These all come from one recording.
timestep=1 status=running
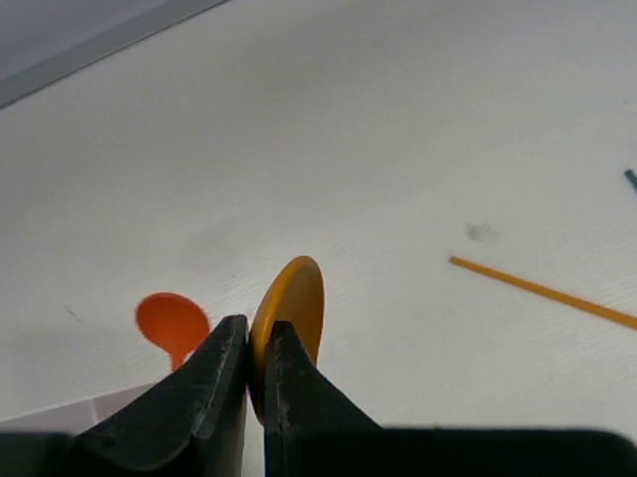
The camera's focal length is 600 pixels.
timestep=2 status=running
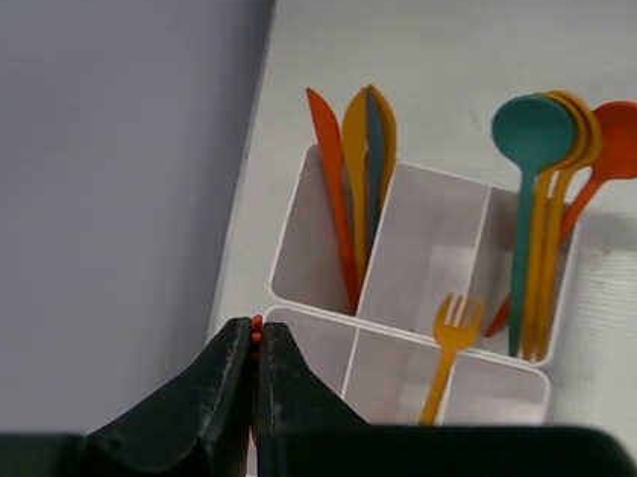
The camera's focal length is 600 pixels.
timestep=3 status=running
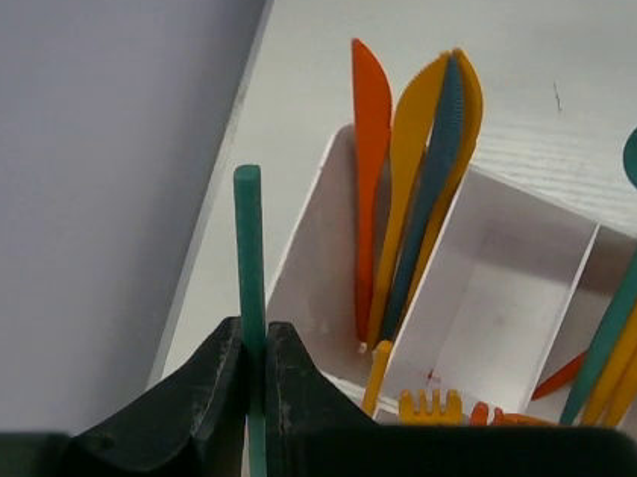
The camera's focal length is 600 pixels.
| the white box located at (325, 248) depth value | 25.2 cm |
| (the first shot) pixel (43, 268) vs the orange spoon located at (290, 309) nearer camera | the orange spoon located at (290, 309) |
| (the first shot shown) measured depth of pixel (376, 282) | 40.8 cm |
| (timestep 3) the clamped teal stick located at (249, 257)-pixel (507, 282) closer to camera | the clamped teal stick located at (249, 257) |
